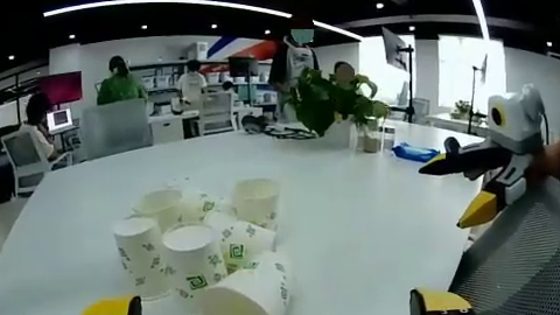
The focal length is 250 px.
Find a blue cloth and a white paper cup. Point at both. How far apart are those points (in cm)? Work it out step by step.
Blue cloth: at (404, 152), depth ≈ 75.9 cm
White paper cup: at (257, 194), depth ≈ 32.3 cm
Difference across the image ≈ 48.1 cm
Depth difference = 75.9 - 32.3 = 43.6 cm
Straight-line distance = sqrt(difference across the image^2 + depth difference^2) = sqrt(48.1^2 + 43.6^2) = 64.9 cm
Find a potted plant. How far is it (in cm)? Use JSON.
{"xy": [323, 103], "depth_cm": 81.4}
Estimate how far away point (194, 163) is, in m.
0.743
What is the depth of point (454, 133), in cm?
137.0
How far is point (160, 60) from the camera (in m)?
4.513
